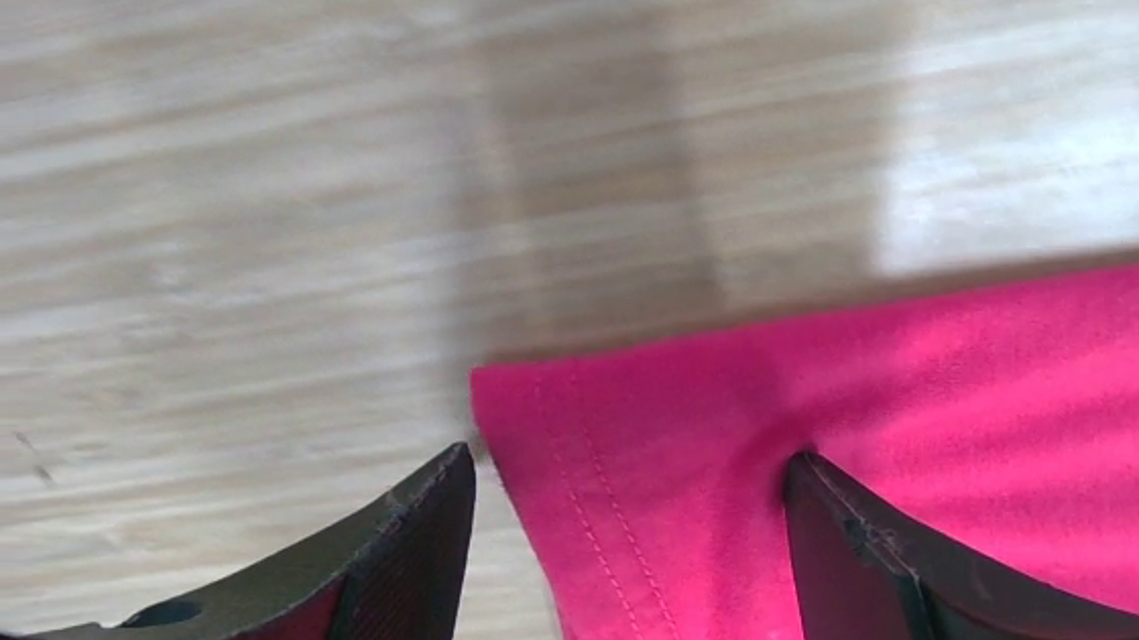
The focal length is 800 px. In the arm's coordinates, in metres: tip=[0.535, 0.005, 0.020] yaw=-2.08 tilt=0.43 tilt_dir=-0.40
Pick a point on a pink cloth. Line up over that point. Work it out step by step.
Pink cloth: pixel (1095, 427)
Where the gripper would land: (635, 458)
Error right in the image ≈ 0.083 m
Error up in the image ≈ 0.010 m
Image right, in the arm's axes = (cos(yaw), sin(yaw)) = (cos(-2.08), sin(-2.08)) = (-0.487, -0.873)
Image up, in the arm's axes = (-sin(yaw), cos(yaw)) = (0.873, -0.487)
Move = error right × image right + error up × image up = 0.083 × (-0.487, -0.873) + 0.010 × (0.873, -0.487) = (-0.032, -0.077) m
Target = tip + move = (0.535, 0.005) + (-0.032, -0.077) = (0.503, -0.072) m
Length of the move = √((-0.032)² + (-0.077)²) = 0.083 m
Lined up before moving (within 0.02 m)? 0.083 ≥ 0.02, so no
